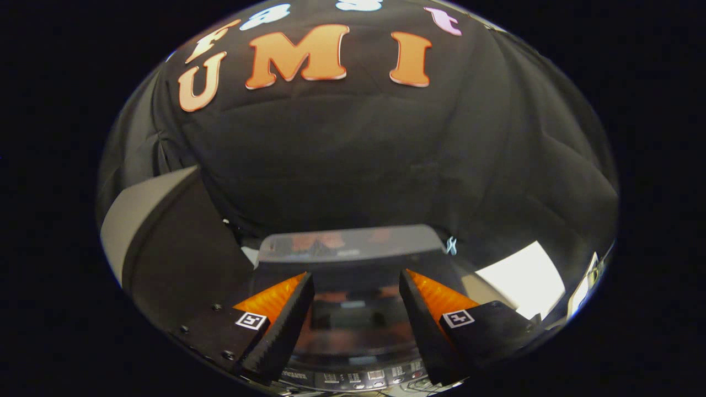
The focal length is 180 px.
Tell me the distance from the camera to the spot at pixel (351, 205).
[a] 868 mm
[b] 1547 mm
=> a
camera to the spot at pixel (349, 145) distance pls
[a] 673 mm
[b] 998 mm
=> a
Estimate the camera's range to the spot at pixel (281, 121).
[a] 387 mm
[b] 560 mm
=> b
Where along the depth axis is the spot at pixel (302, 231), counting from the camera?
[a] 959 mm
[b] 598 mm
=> a
